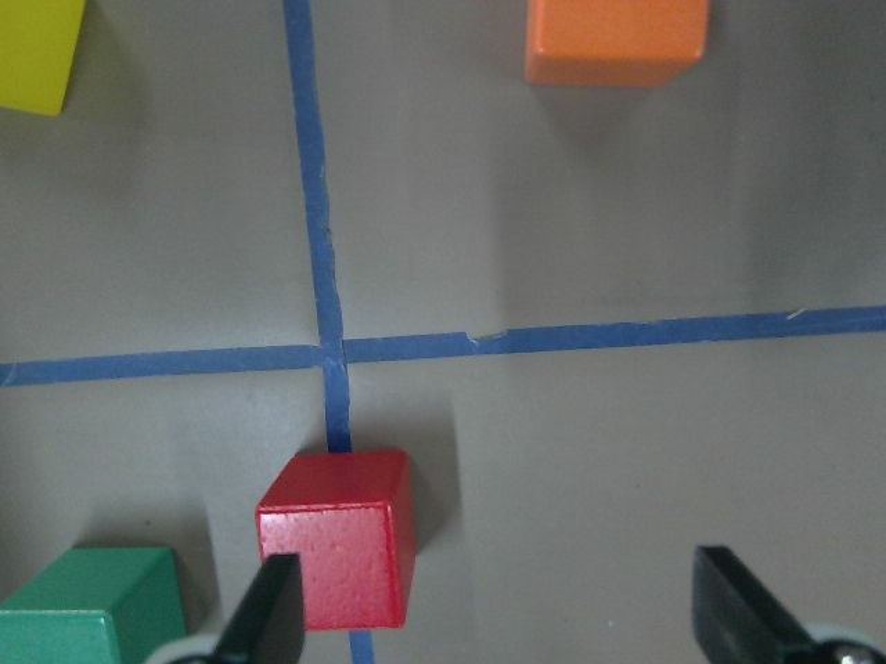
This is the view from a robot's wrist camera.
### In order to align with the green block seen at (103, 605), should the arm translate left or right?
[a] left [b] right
[a] left

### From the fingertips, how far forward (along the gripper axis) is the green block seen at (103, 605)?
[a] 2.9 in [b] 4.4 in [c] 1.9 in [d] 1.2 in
[a] 2.9 in

